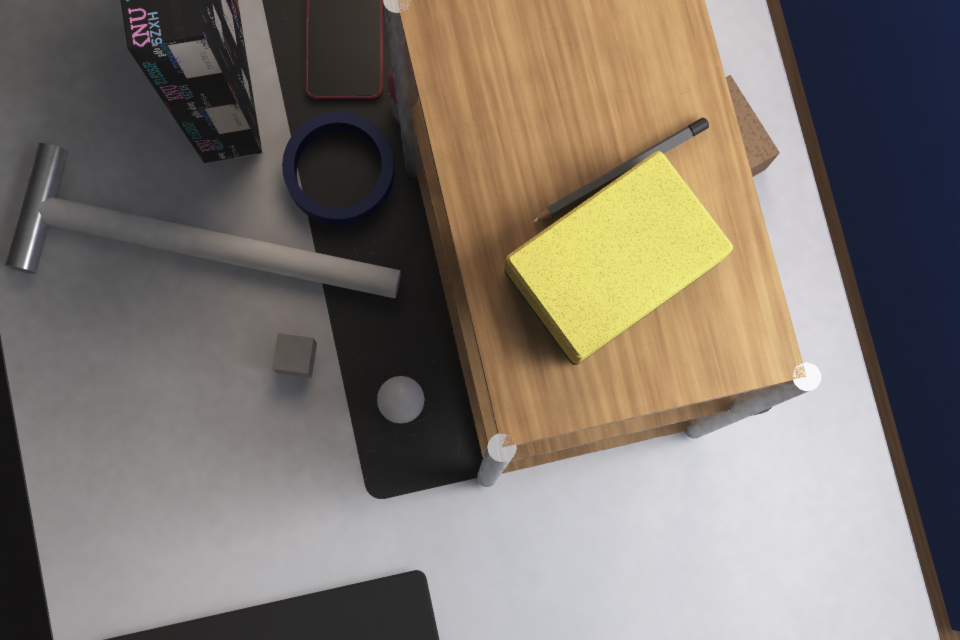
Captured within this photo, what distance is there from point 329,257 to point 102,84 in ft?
0.859

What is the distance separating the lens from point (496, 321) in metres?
0.798

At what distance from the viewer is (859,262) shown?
1.790 m

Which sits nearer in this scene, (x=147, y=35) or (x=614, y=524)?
(x=147, y=35)

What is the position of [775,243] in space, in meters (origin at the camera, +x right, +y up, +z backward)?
(0.260, 0.067, -1.200)

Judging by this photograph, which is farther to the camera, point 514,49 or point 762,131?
point 762,131

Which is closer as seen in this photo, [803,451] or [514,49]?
[514,49]

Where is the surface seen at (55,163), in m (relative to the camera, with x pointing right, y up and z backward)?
(-0.365, 0.135, -1.175)

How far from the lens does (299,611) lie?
113.0 cm

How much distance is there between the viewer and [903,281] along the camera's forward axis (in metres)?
1.649

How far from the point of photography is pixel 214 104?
1.059 m

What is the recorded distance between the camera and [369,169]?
120.3 centimetres

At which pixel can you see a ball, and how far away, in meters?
(400, 399), 1.131 meters

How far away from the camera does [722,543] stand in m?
1.157

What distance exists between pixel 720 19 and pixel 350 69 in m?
0.336

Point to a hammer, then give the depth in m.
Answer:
(169, 236), 1.164 m

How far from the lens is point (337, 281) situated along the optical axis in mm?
1166

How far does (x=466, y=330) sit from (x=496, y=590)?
0.905ft

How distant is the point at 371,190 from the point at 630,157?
0.427 metres
